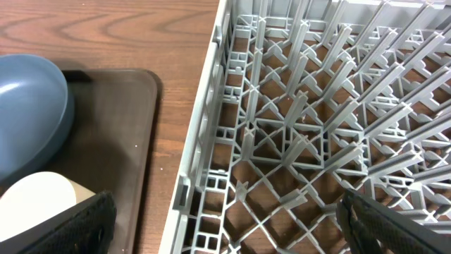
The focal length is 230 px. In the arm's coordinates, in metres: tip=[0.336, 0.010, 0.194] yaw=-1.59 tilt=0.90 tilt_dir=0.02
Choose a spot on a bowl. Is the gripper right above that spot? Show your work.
Bowl: at (36, 98)
Going straight down, the gripper lands at: (231, 230)
Gap right in the picture ≈ -0.308 m
Gap up in the picture ≈ 0.185 m
Picture right, in the arm's axes = (cos(yaw), sin(yaw)) = (cos(-1.59), sin(-1.59)) = (-0.019, -1.000)
Picture up, in the arm's axes = (-sin(yaw), cos(yaw)) = (1.000, -0.019)
Move = gap right × picture right + gap up × picture up = -0.308 × (-0.019, -1.000) + 0.185 × (1.000, -0.019) = (0.191, 0.304) m
Target = tip + move = (0.336, 0.010) + (0.191, 0.304) = (0.527, 0.314) m
Length of the move = √(0.191² + 0.304²) = 0.359 m
Lined up (within 0.02 m)? 0.359 ≥ 0.02, so no
